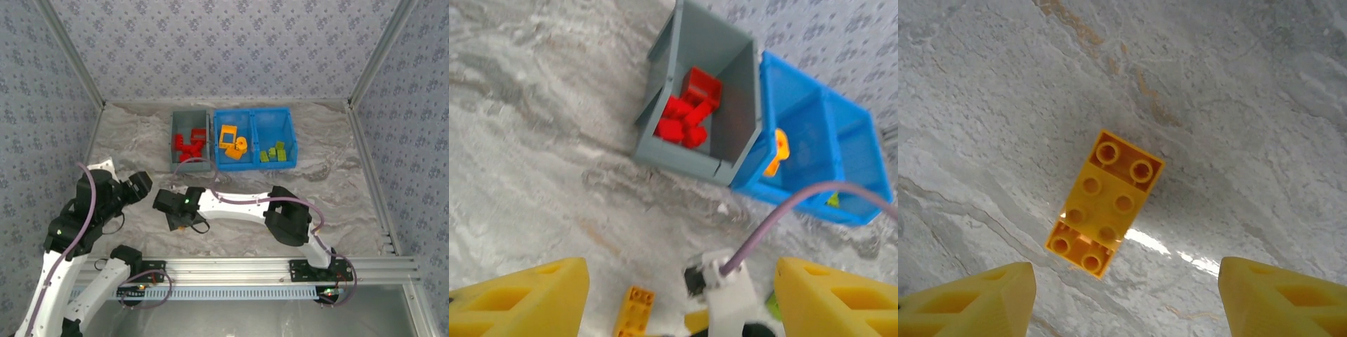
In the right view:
the lone orange brick at (1105,203) span: 6 centimeters
the lone orange brick at (1105,203) width across: 3 centimeters
